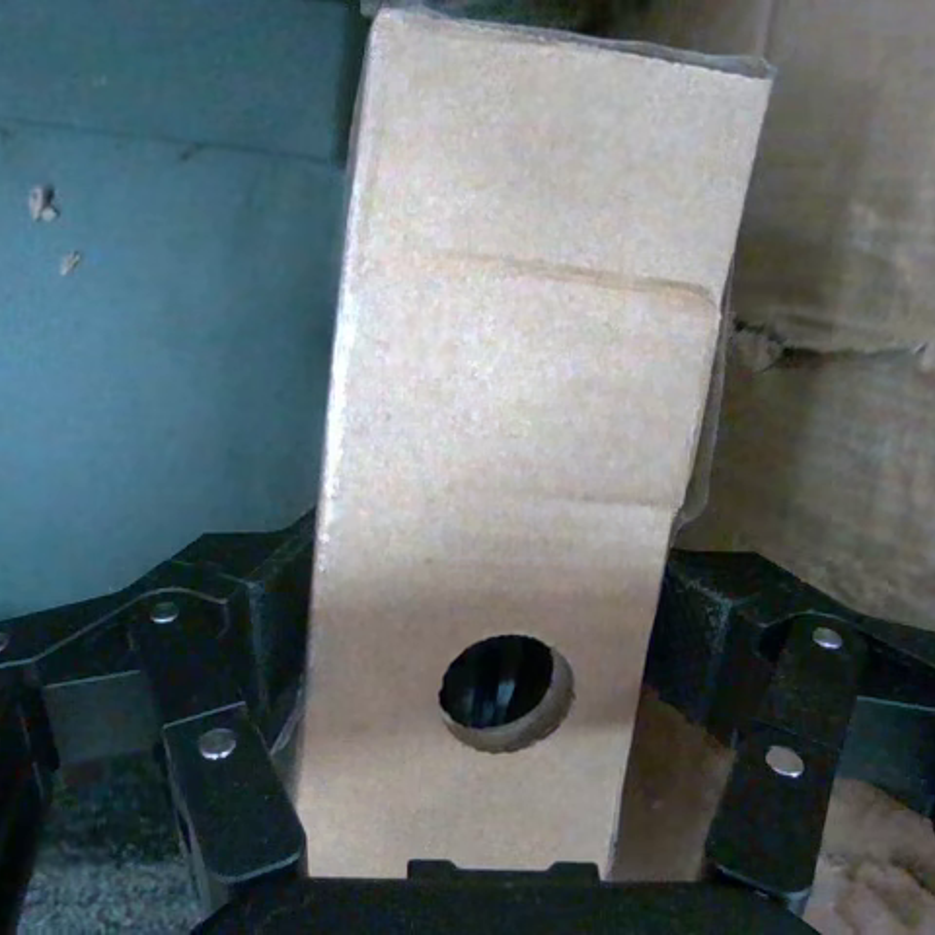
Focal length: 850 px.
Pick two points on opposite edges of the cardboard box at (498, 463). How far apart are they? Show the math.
True span ≈ 5.3 cm
Edges: (328, 438), (684, 491)
Span in pixels = sqrt((684 - 328)^2 + (491 - 438)^2) = 360 px
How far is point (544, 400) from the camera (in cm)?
12.1
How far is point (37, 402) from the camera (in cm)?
25.5
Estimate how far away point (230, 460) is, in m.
0.270
